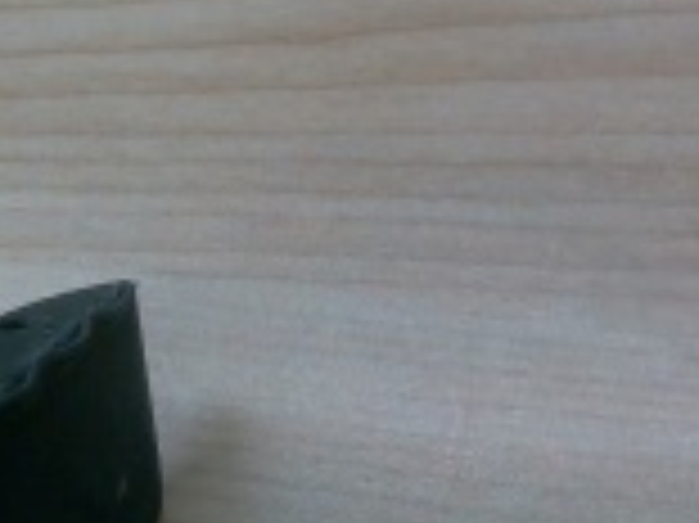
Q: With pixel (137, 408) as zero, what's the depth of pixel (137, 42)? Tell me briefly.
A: 4.4 centimeters more distance.
